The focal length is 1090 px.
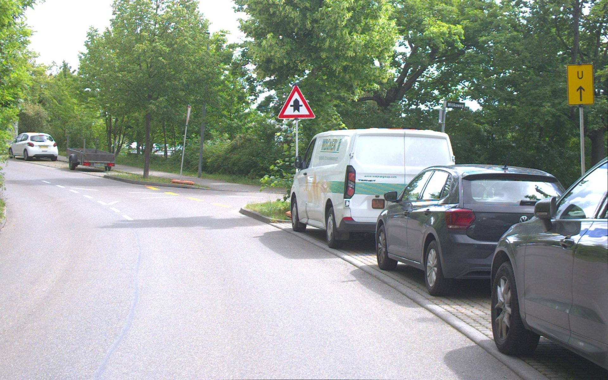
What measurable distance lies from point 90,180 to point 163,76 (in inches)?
199

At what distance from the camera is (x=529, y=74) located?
4524 centimetres

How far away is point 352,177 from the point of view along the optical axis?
1694 cm

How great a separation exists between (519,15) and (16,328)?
40.7 metres

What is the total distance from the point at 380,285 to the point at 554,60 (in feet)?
105

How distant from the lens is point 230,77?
51.8m

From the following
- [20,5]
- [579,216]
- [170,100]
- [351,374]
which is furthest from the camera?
[170,100]

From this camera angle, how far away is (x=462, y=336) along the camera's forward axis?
31.4ft

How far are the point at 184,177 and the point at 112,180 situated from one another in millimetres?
3518

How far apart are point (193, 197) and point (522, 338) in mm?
26415

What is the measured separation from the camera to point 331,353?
880cm

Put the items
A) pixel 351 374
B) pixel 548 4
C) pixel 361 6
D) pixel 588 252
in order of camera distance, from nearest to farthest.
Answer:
1. pixel 588 252
2. pixel 351 374
3. pixel 361 6
4. pixel 548 4

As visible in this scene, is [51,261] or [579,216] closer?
[579,216]

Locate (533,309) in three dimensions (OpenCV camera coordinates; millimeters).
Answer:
(1673, 884, 7847)

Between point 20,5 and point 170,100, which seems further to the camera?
point 170,100

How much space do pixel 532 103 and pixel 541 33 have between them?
4353mm

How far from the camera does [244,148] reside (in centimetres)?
4663

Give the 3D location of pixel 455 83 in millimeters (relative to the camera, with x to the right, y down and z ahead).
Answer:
(6961, -4660, 49333)

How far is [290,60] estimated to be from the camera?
80.8 feet

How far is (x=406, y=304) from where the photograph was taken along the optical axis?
11656 mm

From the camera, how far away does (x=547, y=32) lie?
141ft

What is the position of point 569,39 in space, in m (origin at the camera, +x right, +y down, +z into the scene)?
(12.00, -6.53, 48.72)
